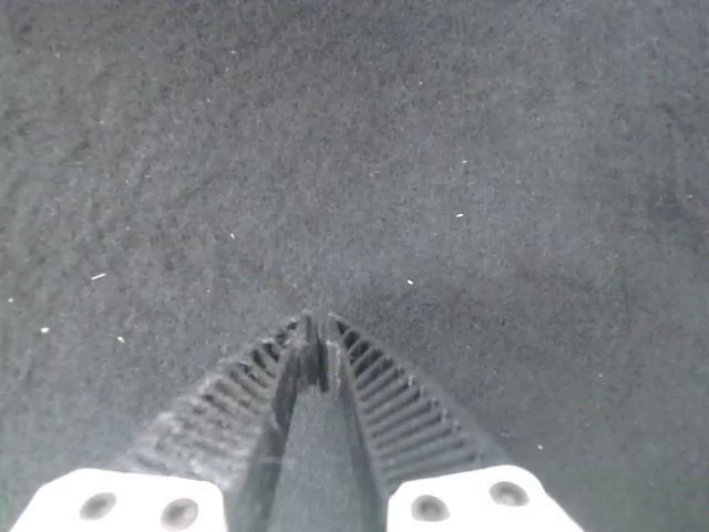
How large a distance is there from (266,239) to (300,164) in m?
0.024

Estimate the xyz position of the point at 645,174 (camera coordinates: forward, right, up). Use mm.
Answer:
(144, 80, 26)

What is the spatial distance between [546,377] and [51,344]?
0.136 metres

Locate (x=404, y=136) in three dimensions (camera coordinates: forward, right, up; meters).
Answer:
(0.143, 0.011, 0.037)

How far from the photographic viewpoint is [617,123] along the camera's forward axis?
0.145 m

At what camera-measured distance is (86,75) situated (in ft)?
0.470

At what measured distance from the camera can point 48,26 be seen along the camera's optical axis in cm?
14.4

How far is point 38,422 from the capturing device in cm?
13.5

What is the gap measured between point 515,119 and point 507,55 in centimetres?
1.9

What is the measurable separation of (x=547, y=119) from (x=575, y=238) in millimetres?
35

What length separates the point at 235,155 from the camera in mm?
142

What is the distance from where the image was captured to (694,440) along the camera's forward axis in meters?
0.138

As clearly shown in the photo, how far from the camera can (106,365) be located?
137mm

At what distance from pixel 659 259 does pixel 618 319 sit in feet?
0.069

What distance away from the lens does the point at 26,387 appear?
0.136 meters

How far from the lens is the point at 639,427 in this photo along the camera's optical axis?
0.454ft

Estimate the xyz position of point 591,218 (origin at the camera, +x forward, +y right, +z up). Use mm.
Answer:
(143, 64, 14)

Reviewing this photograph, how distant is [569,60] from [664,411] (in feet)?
0.338
